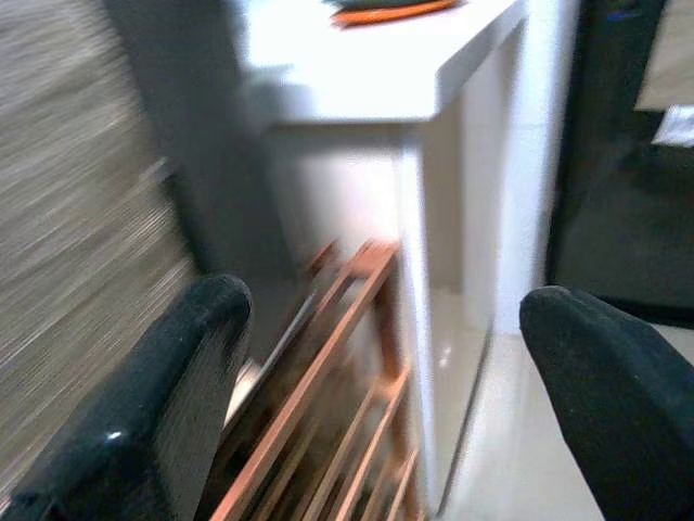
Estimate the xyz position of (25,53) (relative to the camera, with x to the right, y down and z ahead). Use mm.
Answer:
(-96, -61, 130)

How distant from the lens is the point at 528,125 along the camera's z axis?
785 millimetres

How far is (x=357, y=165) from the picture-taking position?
0.385m

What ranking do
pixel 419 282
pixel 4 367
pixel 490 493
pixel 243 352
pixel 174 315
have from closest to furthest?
pixel 174 315 < pixel 243 352 < pixel 4 367 < pixel 419 282 < pixel 490 493

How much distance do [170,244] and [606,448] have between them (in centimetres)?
16.8

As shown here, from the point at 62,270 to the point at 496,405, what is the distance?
2.980 feet

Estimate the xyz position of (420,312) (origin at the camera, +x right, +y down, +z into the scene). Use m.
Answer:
(0.074, 0.056, 0.474)

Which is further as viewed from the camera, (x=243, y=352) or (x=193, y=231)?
(x=193, y=231)

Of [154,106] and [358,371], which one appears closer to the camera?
[154,106]

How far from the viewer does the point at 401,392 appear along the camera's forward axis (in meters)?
0.530

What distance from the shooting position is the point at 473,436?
874 mm

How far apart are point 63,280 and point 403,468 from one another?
59.3cm

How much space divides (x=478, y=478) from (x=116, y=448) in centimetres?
89.9

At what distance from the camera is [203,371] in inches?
2.87

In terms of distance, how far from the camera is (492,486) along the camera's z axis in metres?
0.811

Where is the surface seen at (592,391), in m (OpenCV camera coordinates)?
(0.041, 0.022, 0.075)

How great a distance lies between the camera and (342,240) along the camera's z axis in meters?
0.429

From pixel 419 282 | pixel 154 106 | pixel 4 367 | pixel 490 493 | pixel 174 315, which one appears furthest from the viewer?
pixel 490 493

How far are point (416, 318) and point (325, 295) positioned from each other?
16.1 centimetres

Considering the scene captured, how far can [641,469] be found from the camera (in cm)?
6.5

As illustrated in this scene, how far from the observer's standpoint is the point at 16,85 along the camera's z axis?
5.11 inches

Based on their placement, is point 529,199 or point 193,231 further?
point 529,199

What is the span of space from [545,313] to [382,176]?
0.310m
